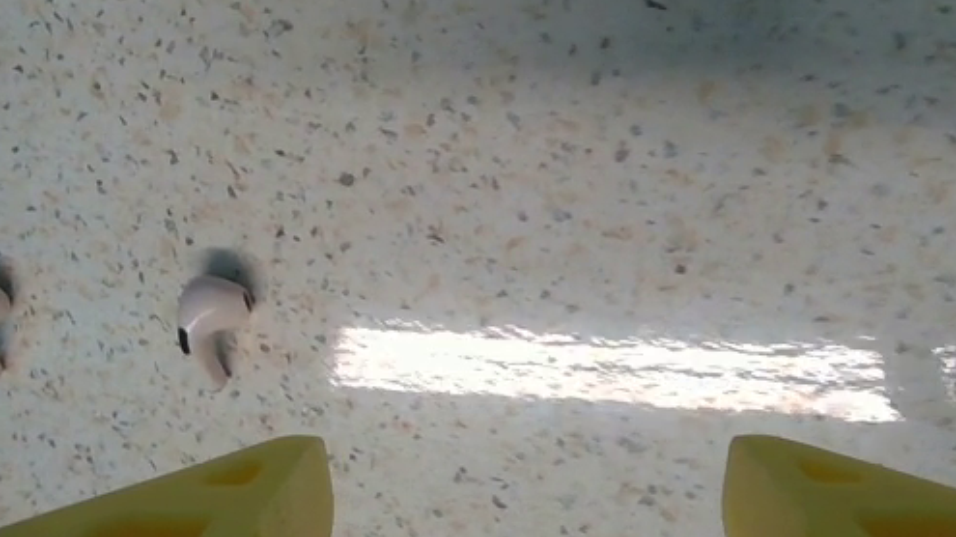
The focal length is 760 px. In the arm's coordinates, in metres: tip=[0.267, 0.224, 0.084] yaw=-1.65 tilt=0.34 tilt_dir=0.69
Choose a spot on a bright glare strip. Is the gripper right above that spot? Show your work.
Bright glare strip: pixel (609, 369)
Going straight down, the gripper lands at: (607, 281)
Offset right in the picture ~ 0.001 m
Offset up in the picture ~ -0.021 m
Picture right, in the arm's axes = (cos(yaw), sin(yaw)) = (cos(-1.65), sin(-1.65)) = (-0.079, -0.997)
Picture up, in the arm's axes = (-sin(yaw), cos(yaw)) = (0.997, -0.079)
Move = offset right * picture right + offset up * picture up = 0.001 * (-0.079, -0.997) + (-0.021) * (0.997, -0.079) = (-0.021, 0.001) m
Goal = tip + move = (0.267, 0.224) + (-0.021, 0.001) = (0.246, 0.225) m
Distance to move = sqrt((-0.021)**2 + 0.001**2) = 0.021 m
Lined up (within 0.02 m)? 0.021 >= 0.02, so no
